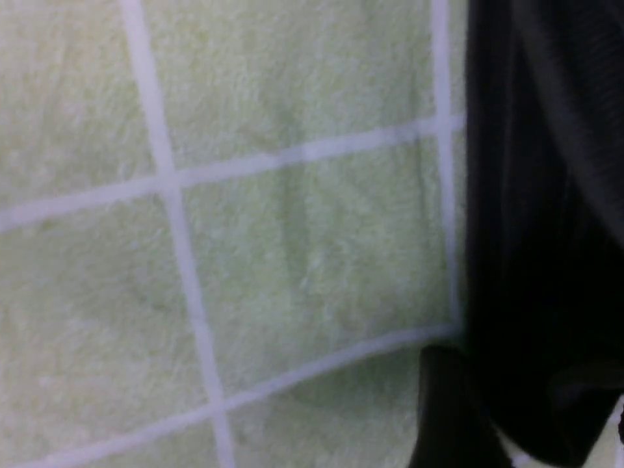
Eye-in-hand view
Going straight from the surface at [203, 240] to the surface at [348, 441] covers 5.0cm.
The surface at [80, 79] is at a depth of 7.9cm.
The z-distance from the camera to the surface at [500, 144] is 10.1cm.
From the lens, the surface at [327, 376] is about 10.6cm away.
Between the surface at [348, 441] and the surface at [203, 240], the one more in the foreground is the surface at [203, 240].
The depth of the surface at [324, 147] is 9.3cm.
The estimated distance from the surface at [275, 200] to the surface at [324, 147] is 1.1cm.
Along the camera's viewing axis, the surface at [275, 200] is 9.2cm out.
